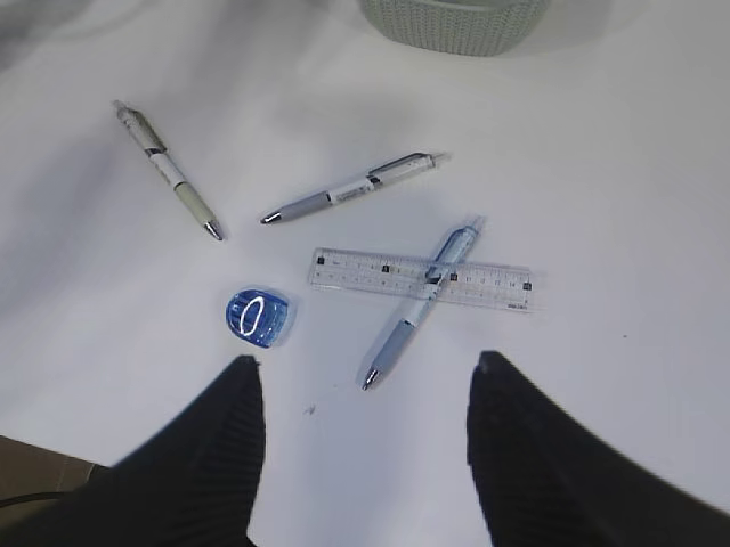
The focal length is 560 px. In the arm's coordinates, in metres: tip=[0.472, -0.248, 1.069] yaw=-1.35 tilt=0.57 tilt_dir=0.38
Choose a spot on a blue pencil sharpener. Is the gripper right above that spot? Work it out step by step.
Blue pencil sharpener: pixel (257, 313)
Going straight down, the gripper lands at: (394, 340)
Offset right in the picture ~ -0.096 m
Offset up in the picture ~ 0.020 m
Picture right, in the arm's axes = (cos(yaw), sin(yaw)) = (cos(-1.35), sin(-1.35)) = (0.219, -0.976)
Picture up, in the arm's axes = (-sin(yaw), cos(yaw)) = (0.976, 0.219)
Move = offset right * picture right + offset up * picture up = -0.096 * (0.219, -0.976) + 0.020 * (0.976, 0.219) = (-0.002, 0.098) m
Target = tip + move = (0.472, -0.248) + (-0.002, 0.098) = (0.470, -0.150) m
Length of the move = sqrt((-0.002)**2 + 0.098**2) = 0.098 m
Lined up (within 0.02 m)? 0.098 >= 0.02, so no
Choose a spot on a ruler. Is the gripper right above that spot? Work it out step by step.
Ruler: pixel (487, 285)
Going straight down, the gripper lands at: (394, 340)
Offset right in the picture ~ 0.066 m
Offset up in the picture ~ 0.037 m
Picture right, in the arm's axes = (cos(yaw), sin(yaw)) = (cos(-1.35), sin(-1.35)) = (0.219, -0.976)
Picture up, in the arm's axes = (-sin(yaw), cos(yaw)) = (0.976, 0.219)
Move = offset right * picture right + offset up * picture up = 0.066 * (0.219, -0.976) + 0.037 * (0.976, 0.219) = (0.051, -0.056) m
Target = tip + move = (0.472, -0.248) + (0.051, -0.056) = (0.523, -0.304) m
Length of the move = sqrt(0.051**2 + (-0.056)**2) = 0.076 m
Lined up (within 0.02 m)? 0.076 >= 0.02, so no
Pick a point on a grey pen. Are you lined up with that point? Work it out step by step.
Grey pen: pixel (132, 119)
Going straight down, the gripper lands at: (394, 340)
Offset right in the picture ~ -0.205 m
Offset up in the picture ~ 0.175 m
Picture right, in the arm's axes = (cos(yaw), sin(yaw)) = (cos(-1.35), sin(-1.35)) = (0.219, -0.976)
Picture up, in the arm's axes = (-sin(yaw), cos(yaw)) = (0.976, 0.219)
Move = offset right * picture right + offset up * picture up = -0.205 * (0.219, -0.976) + 0.175 * (0.976, 0.219) = (0.126, 0.238) m
Target = tip + move = (0.472, -0.248) + (0.126, 0.238) = (0.598, -0.010) m
Length of the move = sqrt(0.126**2 + 0.238**2) = 0.269 m
Lined up (within 0.02 m)? 0.269 >= 0.02, so no
